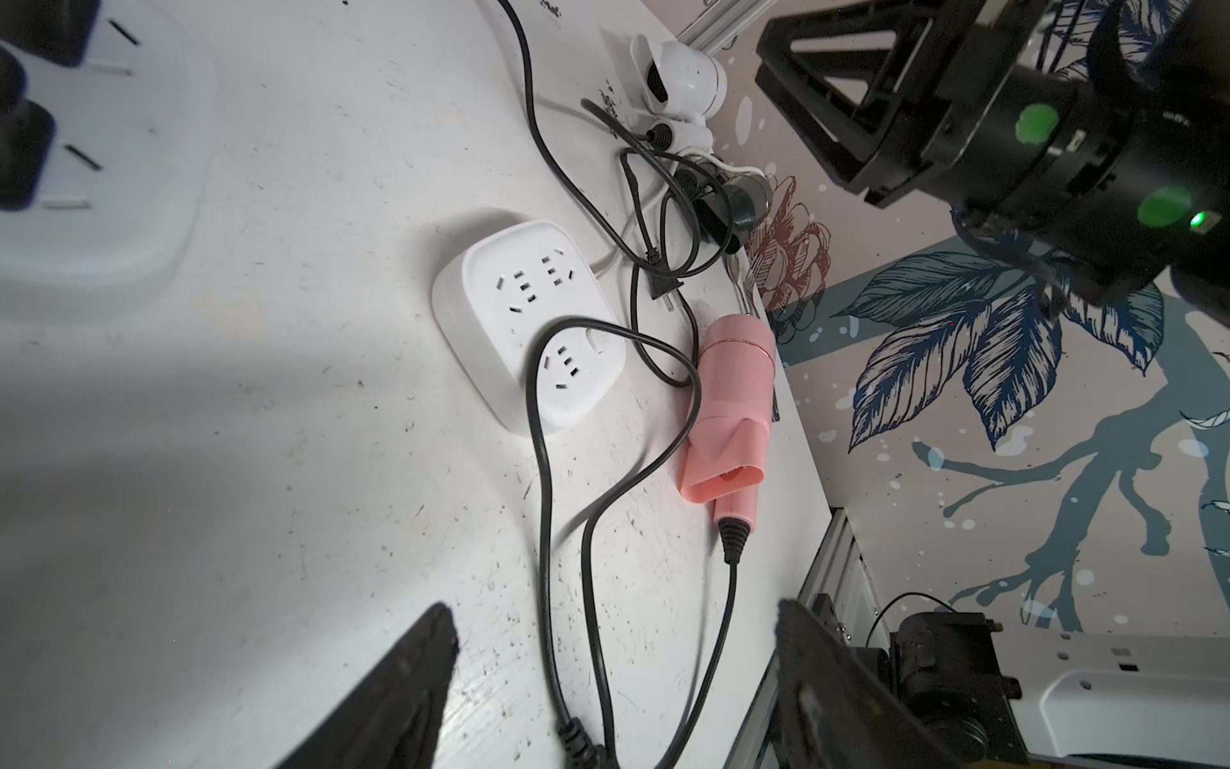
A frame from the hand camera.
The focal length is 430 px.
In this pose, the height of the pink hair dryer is 0.06 metres.
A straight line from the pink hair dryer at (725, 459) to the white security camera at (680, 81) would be 0.37 metres long.
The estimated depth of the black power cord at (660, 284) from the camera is 0.37 metres.
